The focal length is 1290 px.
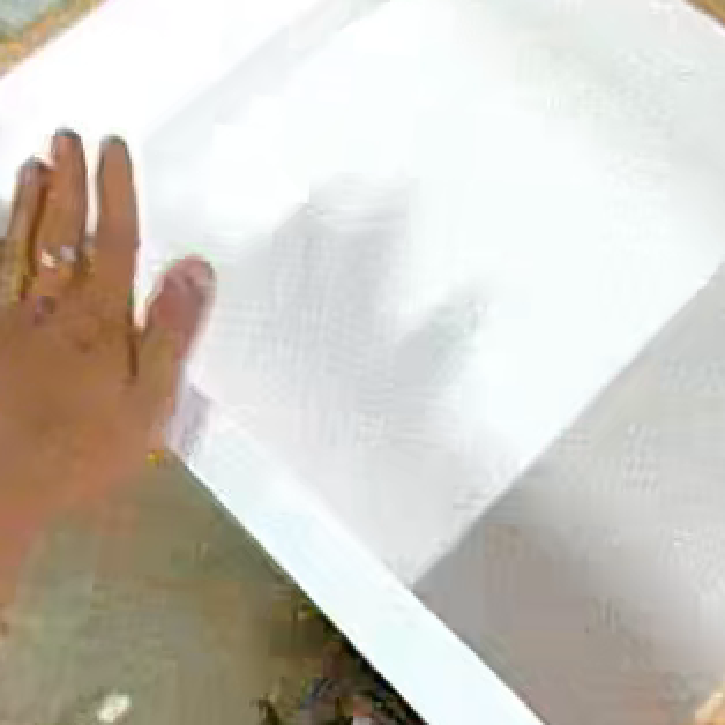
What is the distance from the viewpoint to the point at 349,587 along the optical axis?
1.670 feet

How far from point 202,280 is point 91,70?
0.18m

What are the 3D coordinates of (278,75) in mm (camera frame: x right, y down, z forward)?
(-47, -162, 725)

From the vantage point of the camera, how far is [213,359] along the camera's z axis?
2.051ft

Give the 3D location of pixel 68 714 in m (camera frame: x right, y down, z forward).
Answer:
(-0.126, 0.151, 0.590)

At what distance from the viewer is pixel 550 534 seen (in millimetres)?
603

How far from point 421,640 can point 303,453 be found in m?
0.13

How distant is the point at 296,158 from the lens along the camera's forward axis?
2.421 feet

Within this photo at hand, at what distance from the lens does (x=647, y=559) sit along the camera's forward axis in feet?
1.90

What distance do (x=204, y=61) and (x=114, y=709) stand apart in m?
0.33

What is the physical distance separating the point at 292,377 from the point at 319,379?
0.01 m

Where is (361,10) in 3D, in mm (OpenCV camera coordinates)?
(-1, -201, 728)

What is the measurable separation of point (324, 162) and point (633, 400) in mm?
239

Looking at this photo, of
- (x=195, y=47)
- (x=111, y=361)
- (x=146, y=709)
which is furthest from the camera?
(x=195, y=47)

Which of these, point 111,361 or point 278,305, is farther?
point 278,305

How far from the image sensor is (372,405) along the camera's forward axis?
632 millimetres

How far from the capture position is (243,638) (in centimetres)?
59.8

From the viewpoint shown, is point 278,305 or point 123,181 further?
point 278,305

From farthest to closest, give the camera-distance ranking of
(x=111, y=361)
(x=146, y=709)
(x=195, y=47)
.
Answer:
(x=195, y=47) > (x=146, y=709) > (x=111, y=361)

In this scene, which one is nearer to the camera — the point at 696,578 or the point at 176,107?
the point at 696,578

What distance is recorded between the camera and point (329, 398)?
625 millimetres

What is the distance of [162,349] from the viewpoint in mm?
526

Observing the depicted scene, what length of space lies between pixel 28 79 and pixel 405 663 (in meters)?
0.33
